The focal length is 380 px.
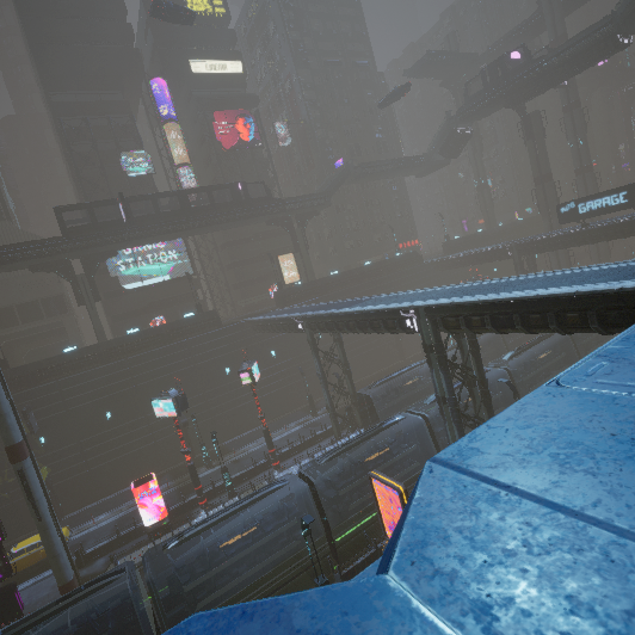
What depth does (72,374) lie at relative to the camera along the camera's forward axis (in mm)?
34904

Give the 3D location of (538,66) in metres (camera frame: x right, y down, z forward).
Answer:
(24.11, -27.46, 42.44)

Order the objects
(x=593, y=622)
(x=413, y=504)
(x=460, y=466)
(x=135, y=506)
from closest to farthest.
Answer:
(x=593, y=622)
(x=413, y=504)
(x=460, y=466)
(x=135, y=506)

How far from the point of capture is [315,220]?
6470cm

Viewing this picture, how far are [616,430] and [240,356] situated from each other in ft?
139

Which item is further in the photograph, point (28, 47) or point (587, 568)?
point (28, 47)

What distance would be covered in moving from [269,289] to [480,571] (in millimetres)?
55741

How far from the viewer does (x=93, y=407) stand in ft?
116

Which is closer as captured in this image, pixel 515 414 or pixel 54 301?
pixel 515 414

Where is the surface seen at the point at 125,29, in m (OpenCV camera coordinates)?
(-24.27, -36.46, 47.57)

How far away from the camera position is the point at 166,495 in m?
32.6

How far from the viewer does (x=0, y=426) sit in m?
21.2

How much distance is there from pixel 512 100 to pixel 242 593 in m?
55.5

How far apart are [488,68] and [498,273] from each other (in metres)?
30.9

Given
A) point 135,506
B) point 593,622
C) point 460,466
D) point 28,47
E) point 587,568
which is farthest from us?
point 28,47

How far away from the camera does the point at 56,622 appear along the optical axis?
70.6ft

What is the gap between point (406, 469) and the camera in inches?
878

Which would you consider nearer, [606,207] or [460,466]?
[460,466]

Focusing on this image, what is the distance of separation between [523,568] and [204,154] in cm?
6072

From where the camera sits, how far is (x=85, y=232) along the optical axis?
118ft

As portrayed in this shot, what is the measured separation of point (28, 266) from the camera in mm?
36887

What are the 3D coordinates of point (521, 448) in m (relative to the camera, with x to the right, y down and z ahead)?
(0.76, 0.49, 1.46)

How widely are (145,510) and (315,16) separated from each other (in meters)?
73.5
